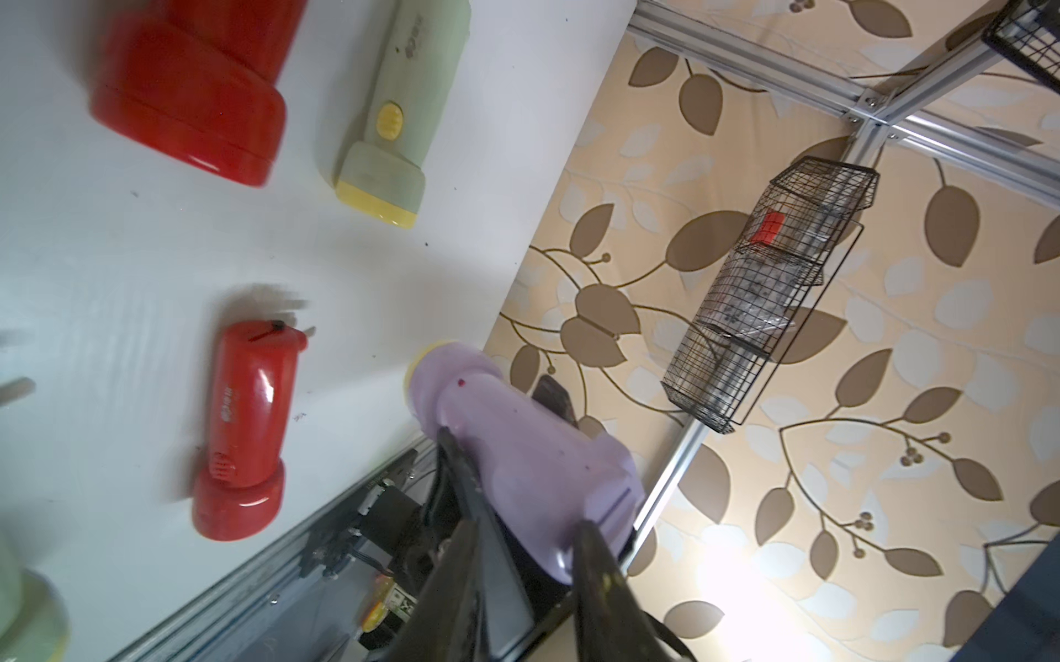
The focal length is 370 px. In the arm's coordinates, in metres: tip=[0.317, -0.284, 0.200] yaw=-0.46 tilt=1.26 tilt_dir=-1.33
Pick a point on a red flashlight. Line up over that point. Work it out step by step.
Red flashlight: at (237, 495)
Spot straight below the gripper: (25, 240)
Error right in the picture ≈ -0.078 m (measured in the arm's xy plane; from this camera angle, the point appears right of the landing spot)
Error up in the picture ≈ -0.121 m
Picture right, in the arm's axes = (cos(yaw), sin(yaw)) = (cos(-0.46), sin(-0.46)) = (0.896, -0.444)
Picture up, in the arm's axes = (-sin(yaw), cos(yaw)) = (0.444, 0.896)
Move = error right * picture right + error up * picture up = -0.078 * (0.896, -0.444) + (-0.121) * (0.444, 0.896) = (-0.124, -0.074) m
Goal = tip + move = (0.317, -0.284) + (-0.124, -0.074) = (0.193, -0.358) m
Length of the move = sqrt((-0.124)^2 + (-0.074)^2) = 0.144 m
Lined up to begin with (within 0.02 m)? 0.144 >= 0.02, so no
